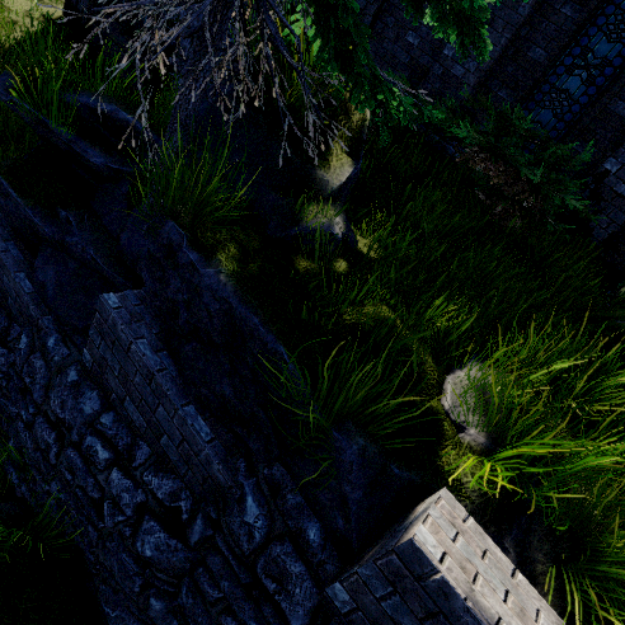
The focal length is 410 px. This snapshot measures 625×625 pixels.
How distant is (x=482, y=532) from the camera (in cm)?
241

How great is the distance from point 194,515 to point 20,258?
3993mm

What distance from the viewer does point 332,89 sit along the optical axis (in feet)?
15.9

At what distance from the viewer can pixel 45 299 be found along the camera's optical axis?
482 centimetres

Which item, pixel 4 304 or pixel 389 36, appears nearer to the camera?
pixel 4 304

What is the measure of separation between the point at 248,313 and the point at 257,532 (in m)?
1.59

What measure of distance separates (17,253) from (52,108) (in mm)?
1812

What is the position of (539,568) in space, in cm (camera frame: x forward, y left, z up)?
(266, -151, -171)

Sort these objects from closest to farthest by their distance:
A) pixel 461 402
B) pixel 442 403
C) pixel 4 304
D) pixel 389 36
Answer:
pixel 461 402 < pixel 442 403 < pixel 4 304 < pixel 389 36

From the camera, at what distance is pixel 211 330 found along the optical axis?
3.39m

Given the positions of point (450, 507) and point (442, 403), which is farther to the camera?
point (442, 403)

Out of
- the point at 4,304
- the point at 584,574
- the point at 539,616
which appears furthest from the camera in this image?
the point at 4,304

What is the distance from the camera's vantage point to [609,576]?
2444 mm

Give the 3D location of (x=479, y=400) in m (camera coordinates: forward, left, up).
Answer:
(3.42, -1.41, -0.75)

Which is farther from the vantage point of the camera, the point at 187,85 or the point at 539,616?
the point at 187,85

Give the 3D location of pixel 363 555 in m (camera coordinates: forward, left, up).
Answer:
(2.61, -0.33, -1.59)

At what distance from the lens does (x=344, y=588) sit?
99.5 inches

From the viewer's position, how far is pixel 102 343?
3855 mm

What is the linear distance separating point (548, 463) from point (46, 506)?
4.58 meters

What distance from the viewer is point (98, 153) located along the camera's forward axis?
522 cm

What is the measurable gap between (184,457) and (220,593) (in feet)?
3.46

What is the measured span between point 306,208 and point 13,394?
12.9 ft

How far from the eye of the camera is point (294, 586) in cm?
273
